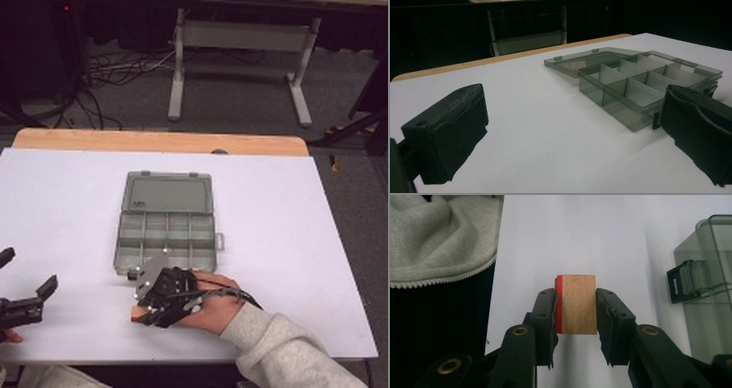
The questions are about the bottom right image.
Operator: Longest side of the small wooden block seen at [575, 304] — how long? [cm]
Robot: 2.9 cm
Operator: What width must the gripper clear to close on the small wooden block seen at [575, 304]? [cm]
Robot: 2.0 cm
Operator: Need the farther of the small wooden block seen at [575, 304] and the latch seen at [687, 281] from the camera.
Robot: the latch
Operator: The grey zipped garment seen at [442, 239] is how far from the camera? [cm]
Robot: 19.1 cm
